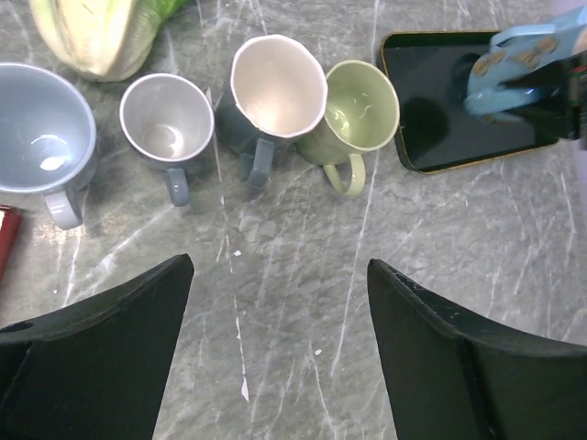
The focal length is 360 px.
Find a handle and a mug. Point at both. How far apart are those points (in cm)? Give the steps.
Handle: pixel (176, 181), depth ≈ 28.9 cm
Mug: pixel (48, 124), depth ≈ 28.3 cm
Gap in the image plane ≈ 11.1 cm
Depth gap = 28.9 − 28.3 = 0.6 cm
Straight-line distance = √(gap in the image plane² + depth gap²) = √(11.1² + 0.6²) = 11.1 cm
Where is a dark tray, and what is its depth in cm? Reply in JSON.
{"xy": [426, 64], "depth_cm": 48.8}
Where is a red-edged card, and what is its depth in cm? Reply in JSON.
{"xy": [15, 219], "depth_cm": 29.0}
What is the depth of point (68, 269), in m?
0.315
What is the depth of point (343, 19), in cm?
44.5
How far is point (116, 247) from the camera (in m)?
0.331
